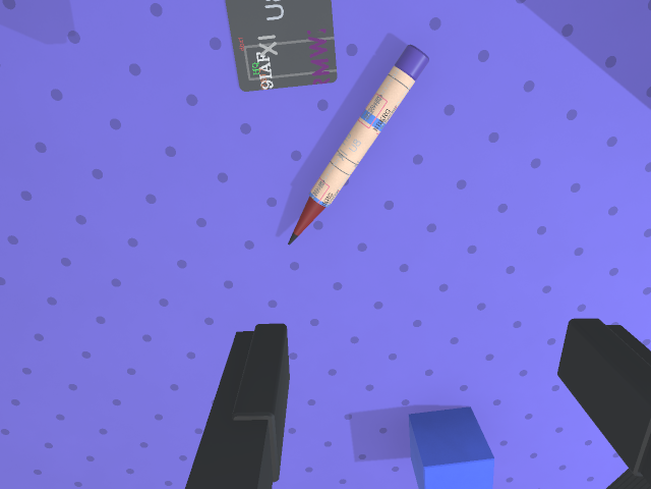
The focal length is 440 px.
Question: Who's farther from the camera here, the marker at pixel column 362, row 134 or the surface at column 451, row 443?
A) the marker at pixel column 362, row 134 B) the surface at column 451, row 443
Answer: B

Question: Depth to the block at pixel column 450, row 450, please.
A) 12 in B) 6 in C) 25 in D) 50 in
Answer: A

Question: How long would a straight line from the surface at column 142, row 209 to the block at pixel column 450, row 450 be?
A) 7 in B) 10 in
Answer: B

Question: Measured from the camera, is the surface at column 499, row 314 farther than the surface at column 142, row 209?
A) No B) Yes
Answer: B

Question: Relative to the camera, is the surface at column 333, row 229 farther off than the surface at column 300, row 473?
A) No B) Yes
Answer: A

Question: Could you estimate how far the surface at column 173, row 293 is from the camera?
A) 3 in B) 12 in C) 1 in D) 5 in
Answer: B

